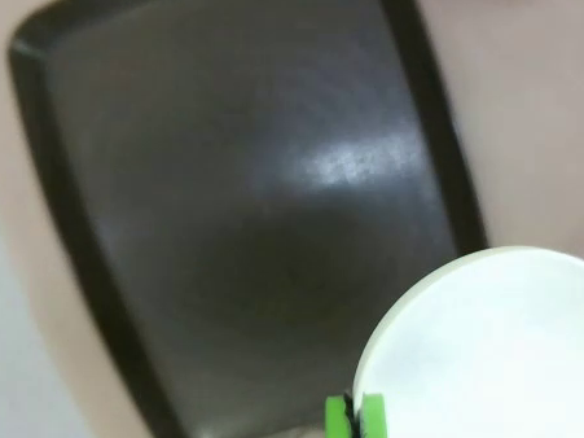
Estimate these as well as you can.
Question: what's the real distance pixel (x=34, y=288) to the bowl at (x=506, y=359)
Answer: Approximately 33.6 cm

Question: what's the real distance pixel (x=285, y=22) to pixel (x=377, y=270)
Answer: Approximately 18.9 cm

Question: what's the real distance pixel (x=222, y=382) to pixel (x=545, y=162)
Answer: Approximately 30.7 cm

